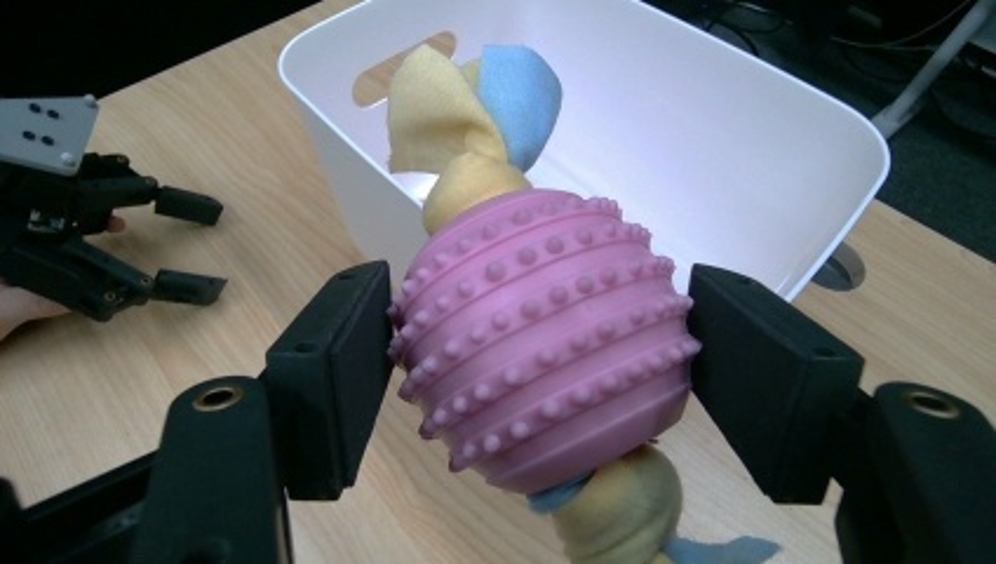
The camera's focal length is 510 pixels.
(1) Could you estimate how far the pink studded rubber ball is from the camera, in mm?
Solution: 77
(2) 40mm wide hole, the pink studded rubber ball pass or not
Reply YES or NO.
Solution: NO
